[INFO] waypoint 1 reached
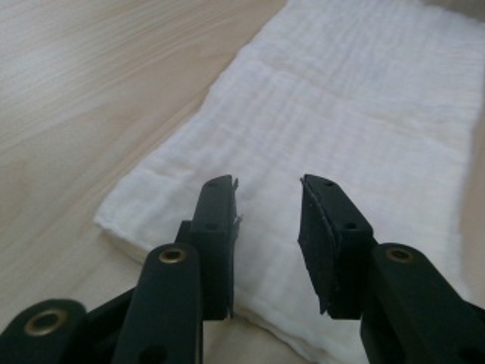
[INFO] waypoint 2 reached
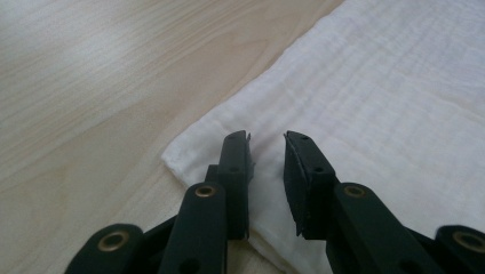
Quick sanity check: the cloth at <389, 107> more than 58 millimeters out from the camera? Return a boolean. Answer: true
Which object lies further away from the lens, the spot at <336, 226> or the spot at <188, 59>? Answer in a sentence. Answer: Between the spot at <188, 59> and the spot at <336, 226>, the one that lies farther from the camera is the spot at <188, 59>.
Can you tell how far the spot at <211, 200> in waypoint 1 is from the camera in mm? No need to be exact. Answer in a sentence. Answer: The spot at <211, 200> in waypoint 1 sits 92 millimeters from the camera.
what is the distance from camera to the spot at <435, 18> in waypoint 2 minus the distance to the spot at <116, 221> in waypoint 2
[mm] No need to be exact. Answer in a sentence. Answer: The extra depth of the spot at <435, 18> in waypoint 2 over the spot at <116, 221> in waypoint 2 is 90 millimeters.
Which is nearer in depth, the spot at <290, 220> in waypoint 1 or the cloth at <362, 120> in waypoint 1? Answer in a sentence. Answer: Between the spot at <290, 220> in waypoint 1 and the cloth at <362, 120> in waypoint 1, the lens is nearest to the spot at <290, 220> in waypoint 1.
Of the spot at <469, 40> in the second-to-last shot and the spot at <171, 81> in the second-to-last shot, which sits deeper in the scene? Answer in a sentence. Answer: Of the spot at <469, 40> in the second-to-last shot and the spot at <171, 81> in the second-to-last shot, the more distant from the viewpoint is the spot at <469, 40> in the second-to-last shot.
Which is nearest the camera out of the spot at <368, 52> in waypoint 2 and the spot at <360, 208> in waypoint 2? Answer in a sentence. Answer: Between the spot at <368, 52> in waypoint 2 and the spot at <360, 208> in waypoint 2, the one closer to the camera is the spot at <360, 208> in waypoint 2.
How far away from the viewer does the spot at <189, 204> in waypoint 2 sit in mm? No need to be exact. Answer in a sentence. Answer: The scene depth at the spot at <189, 204> in waypoint 2 is 64 millimeters.
